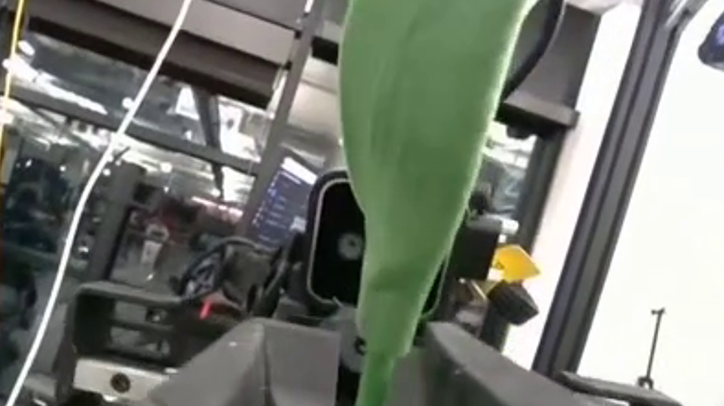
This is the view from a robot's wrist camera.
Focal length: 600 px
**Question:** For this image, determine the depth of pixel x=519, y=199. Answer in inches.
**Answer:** 148.9 in

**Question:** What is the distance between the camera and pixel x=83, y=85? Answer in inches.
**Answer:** 127.4 in

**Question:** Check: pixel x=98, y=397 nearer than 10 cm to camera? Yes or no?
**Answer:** No

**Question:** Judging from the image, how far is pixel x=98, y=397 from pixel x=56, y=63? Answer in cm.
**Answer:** 353.1 cm

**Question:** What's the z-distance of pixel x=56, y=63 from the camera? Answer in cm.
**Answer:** 318.3 cm

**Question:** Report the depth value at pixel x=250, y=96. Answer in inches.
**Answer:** 133.5 in

